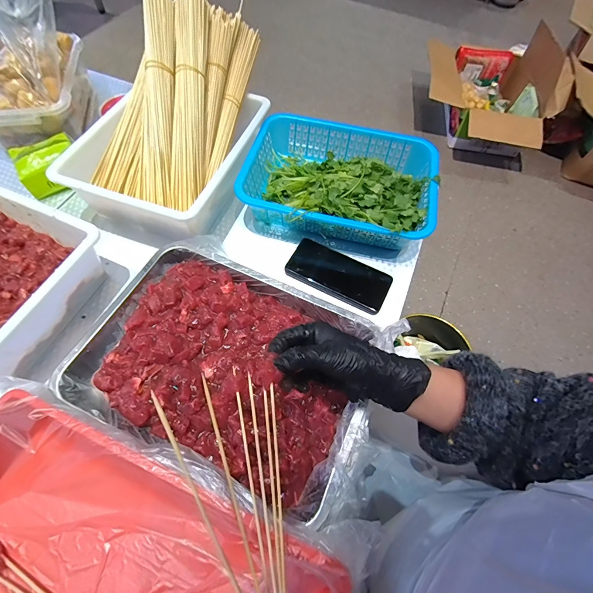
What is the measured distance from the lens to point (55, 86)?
23.16 inches

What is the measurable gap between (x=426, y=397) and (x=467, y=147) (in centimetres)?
167.0

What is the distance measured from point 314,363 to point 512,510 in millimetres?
180

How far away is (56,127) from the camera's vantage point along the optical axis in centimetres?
60.9

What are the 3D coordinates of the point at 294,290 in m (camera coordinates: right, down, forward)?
(-0.003, -0.009, 0.457)

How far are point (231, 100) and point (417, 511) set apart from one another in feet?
2.11

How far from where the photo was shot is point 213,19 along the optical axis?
53.3cm

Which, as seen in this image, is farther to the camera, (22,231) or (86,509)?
(22,231)

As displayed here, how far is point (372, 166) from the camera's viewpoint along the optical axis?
570 mm

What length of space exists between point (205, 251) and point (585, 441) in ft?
1.50

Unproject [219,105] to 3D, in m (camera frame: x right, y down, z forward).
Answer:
(-0.128, -0.317, 0.545)

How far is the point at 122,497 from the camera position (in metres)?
0.35

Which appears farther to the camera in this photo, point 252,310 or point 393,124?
point 393,124

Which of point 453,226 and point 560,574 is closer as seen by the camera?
point 560,574

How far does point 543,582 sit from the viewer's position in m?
0.18

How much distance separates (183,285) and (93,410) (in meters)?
0.18

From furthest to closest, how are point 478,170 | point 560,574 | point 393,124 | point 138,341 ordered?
point 393,124
point 478,170
point 138,341
point 560,574

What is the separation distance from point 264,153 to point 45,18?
40.2 cm

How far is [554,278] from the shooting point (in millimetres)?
1288

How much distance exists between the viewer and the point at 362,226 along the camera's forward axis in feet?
1.61

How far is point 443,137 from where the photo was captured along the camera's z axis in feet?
5.48

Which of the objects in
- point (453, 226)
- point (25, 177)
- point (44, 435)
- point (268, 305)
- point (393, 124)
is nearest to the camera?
point (44, 435)

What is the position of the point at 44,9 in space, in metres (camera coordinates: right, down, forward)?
(-0.403, -0.459, 0.525)
